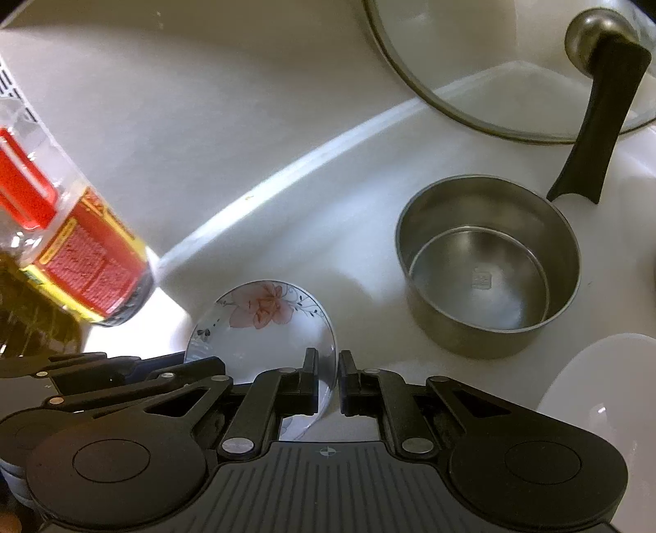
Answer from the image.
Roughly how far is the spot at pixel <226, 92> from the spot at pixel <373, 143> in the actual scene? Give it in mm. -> They're about 135mm apart.
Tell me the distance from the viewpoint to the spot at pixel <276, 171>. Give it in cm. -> I'd estimate 22.9cm.
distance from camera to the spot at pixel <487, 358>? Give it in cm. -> 15.5cm, roughly.
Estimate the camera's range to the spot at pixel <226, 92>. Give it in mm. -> 170mm from the camera.
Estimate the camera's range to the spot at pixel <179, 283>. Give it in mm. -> 227mm from the camera.
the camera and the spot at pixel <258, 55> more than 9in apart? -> No.
